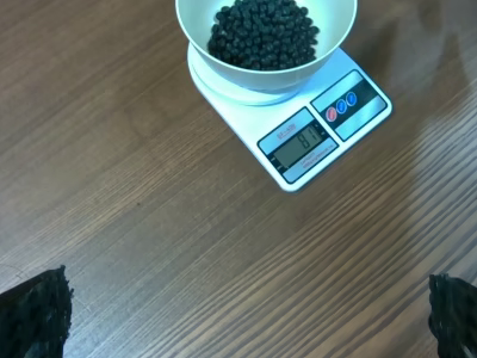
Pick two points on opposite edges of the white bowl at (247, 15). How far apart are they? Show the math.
Actual span ≈ 16.0 cm
Endpoints: (178, 15), (354, 15)
Apparent span = 354 - 178 = 176 px
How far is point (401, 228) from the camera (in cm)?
38.5
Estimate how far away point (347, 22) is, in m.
0.349
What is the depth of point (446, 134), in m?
0.418
